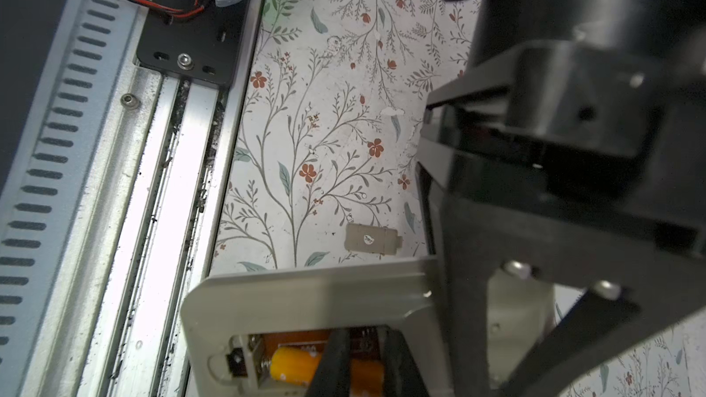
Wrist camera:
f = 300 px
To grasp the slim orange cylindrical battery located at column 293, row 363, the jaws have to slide left.
